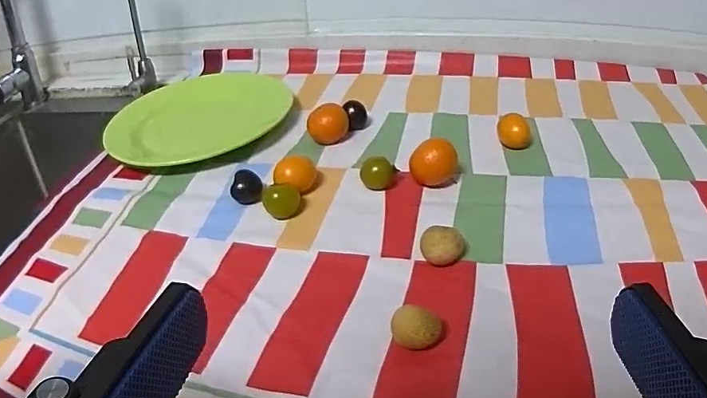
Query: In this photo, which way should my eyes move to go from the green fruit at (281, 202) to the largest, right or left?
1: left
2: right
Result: 2: right
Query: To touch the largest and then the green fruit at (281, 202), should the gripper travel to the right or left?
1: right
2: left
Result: 2: left
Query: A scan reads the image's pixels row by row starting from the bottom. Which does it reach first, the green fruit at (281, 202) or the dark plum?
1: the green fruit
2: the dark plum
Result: 1: the green fruit
